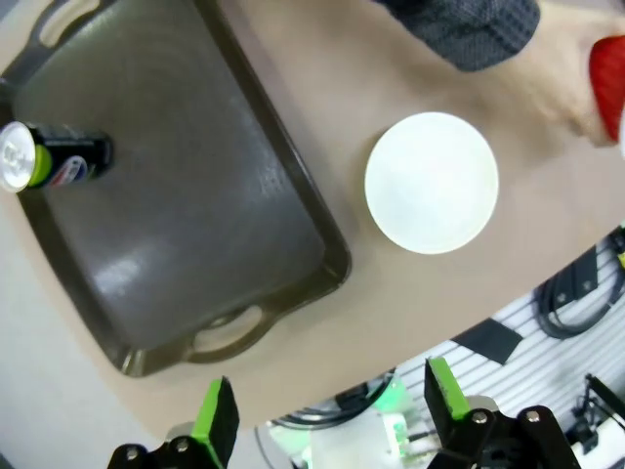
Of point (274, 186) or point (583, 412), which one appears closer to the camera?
point (274, 186)

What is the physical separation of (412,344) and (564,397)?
1.680 feet

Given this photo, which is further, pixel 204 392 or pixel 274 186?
pixel 204 392

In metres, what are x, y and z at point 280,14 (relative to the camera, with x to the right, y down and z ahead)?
(-0.028, -0.203, 0.274)

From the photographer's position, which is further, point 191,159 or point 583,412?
point 583,412

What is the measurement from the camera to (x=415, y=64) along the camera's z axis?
285 millimetres

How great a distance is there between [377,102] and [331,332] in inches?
8.83

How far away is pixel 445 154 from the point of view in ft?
0.858

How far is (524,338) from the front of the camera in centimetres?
50.9

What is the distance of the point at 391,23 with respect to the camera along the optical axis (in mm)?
276

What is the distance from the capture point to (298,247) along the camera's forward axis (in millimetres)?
324

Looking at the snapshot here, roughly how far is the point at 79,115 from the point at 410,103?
32.6 centimetres

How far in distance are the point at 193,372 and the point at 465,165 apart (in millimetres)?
342

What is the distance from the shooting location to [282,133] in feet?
0.911

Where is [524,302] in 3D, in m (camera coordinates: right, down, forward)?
(0.344, 0.101, 0.496)

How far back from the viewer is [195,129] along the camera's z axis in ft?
0.977

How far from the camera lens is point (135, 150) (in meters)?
0.302
